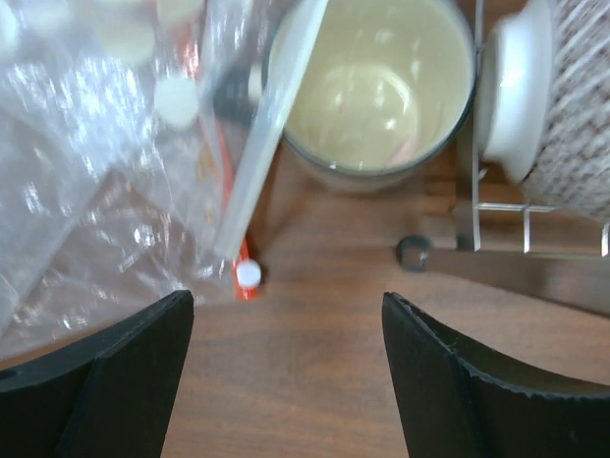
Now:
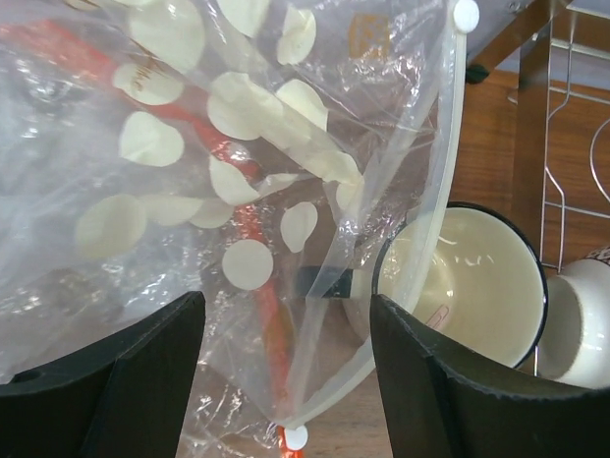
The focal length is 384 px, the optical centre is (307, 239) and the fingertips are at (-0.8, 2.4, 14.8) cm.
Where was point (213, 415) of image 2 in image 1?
[165, 253]
